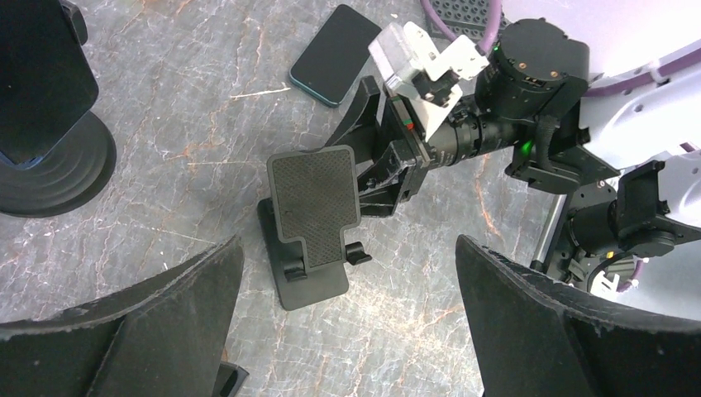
How much more distant from the viewpoint is the point at 539,294 than the point at 587,349? (in m)
Answer:
0.021 m
how far away is the point at 327,164 from the camera in this shot
a: 0.147 m
b: 0.273 m
Answer:
b: 0.273 m
Estimate the distance from the camera to the point at 56,203.
a: 0.209 m
b: 0.303 m
c: 0.439 m
Answer:
b: 0.303 m
What is the distance between the camera and the point at 466,102?
a: 0.514 m
b: 0.865 m
c: 0.305 m
d: 1.456 m
Answer:
c: 0.305 m
Compare the point at 180,373 with the point at 218,91: which one is closer to the camera?
a: the point at 180,373
b: the point at 218,91
Answer:
a: the point at 180,373
